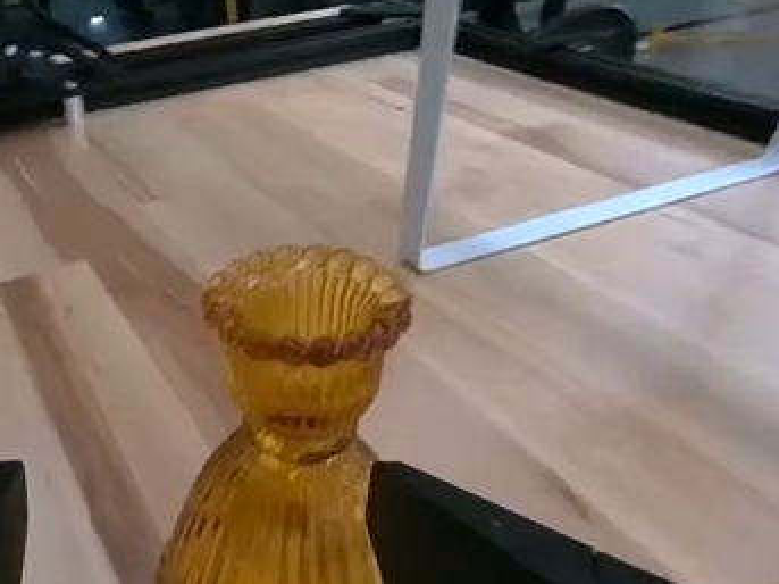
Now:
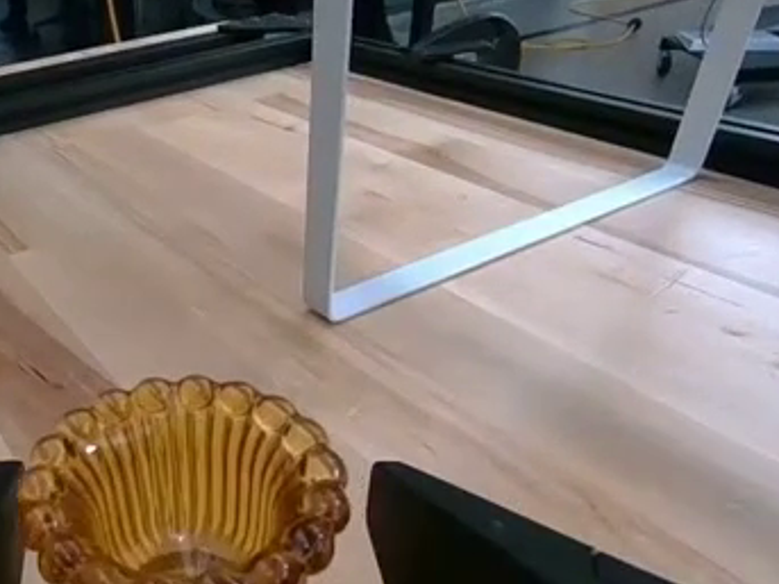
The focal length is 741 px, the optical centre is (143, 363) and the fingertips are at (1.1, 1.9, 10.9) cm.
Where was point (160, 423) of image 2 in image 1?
[294, 276]
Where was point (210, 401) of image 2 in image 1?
[326, 260]
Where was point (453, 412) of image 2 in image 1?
[522, 348]
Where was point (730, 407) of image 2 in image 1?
[775, 360]
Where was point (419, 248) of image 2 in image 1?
[509, 216]
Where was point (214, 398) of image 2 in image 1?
[329, 259]
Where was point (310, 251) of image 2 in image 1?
[407, 208]
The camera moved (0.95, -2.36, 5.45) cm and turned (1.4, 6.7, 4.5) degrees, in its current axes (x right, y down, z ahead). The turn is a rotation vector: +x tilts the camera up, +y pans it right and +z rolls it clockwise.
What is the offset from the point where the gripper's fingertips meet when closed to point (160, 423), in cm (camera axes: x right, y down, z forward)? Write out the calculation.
Match in image 1: (294, 276)
Lens distortion: small
With the camera's turn undone = (294, 276) rotated by (-1.4, -6.7, -4.5) degrees = (199, 288)
Shift in y = 288 - 423 = -135 px
Pixels from centre = 288 - 363 = -75 px
Depth = (focal length * move down - pixels from centre * move ahead) / shift = (741 * (-2.36) - (-75) * 5.45) / (-135) = (-1748.76 - (-408.75)) / (-135) = -1340.01 / (-135) = 9.9 cm
Right of the camera = (x - centre x) * depth / focal length = (160 - 143) * 9.9 / 741 = 0.2 cm
Down from the camera = (y - centre y) * depth / focal length = (423 - 363) * 9.9 / 741 = 0.8 cm
From the fingertips = (right, down, depth) - fingertips = (0.2, 0.8, 9.9) - (1.1, 1.9, 10.9) = (-0.9, -1.1, -1.0) cm
Between the fingers? maybe
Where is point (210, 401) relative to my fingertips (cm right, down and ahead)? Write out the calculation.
Match in image 1: (326, 260)
Lens distortion: small
With the camera's turn undone = (326, 260) rotated by (-1.4, -6.7, -4.5) degrees = (228, 270)
Shift in y = 270 - 401 = -131 px
Pixels from centre = 270 - 363 = -93 px
Depth = (focal length * move down - pixels from centre * move ahead) / shift = (741 * (-2.36) - (-93) * 5.45) / (-131) = (-1748.76 - (-506.85)) / (-131) = -1241.91 / (-131) = 9.5 cm
Right of the camera = (x - centre x) * depth / focal length = (210 - 143) * 9.5 / 741 = 0.9 cm
Down from the camera = (y - centre y) * depth / focal length = (401 - 363) * 9.5 / 741 = 0.5 cm
From the fingertips = (right, down, depth) - fingertips = (0.9, 0.5, 9.5) - (1.1, 1.9, 10.9) = (-0.2, -1.4, -1.4) cm
Between the fingers? maybe
